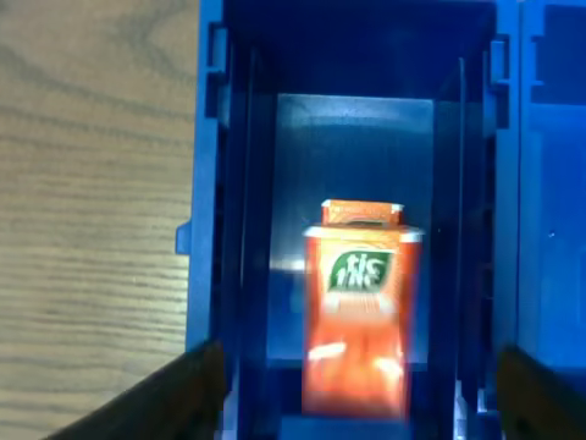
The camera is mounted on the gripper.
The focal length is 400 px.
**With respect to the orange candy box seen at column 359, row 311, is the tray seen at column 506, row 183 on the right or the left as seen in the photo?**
right

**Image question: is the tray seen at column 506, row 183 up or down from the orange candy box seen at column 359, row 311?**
up

